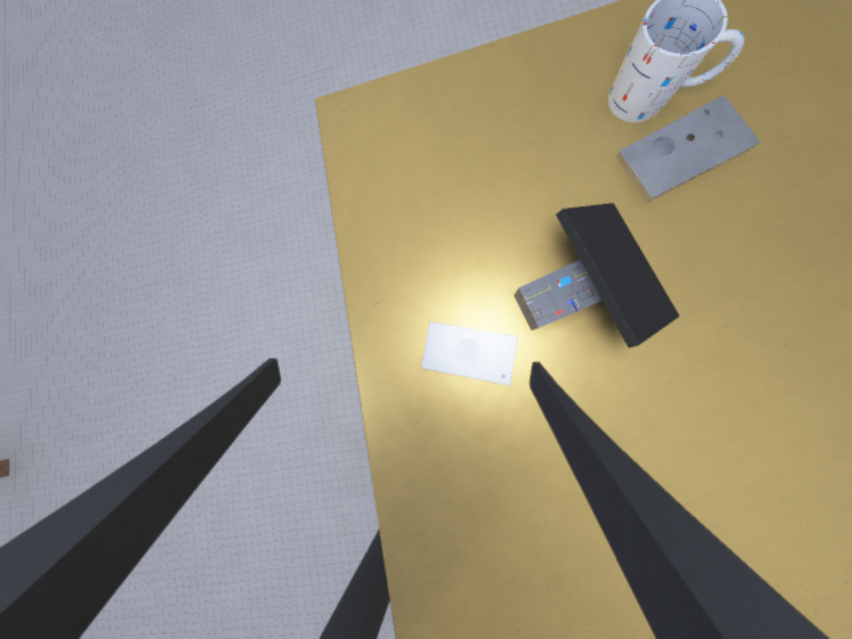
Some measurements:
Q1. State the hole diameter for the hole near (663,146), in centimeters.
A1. about 2.7 cm

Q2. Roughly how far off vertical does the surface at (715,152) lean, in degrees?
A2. about 90°

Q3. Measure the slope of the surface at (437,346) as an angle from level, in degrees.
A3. about 0°

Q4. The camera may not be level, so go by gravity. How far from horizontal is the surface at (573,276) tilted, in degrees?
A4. about 0°

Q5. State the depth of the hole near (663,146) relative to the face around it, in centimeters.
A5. about 0.9 cm

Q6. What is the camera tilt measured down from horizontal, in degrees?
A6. about 79°

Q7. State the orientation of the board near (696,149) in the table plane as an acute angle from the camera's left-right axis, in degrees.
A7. about 26°

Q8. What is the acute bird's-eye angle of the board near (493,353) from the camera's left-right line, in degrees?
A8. about 10°

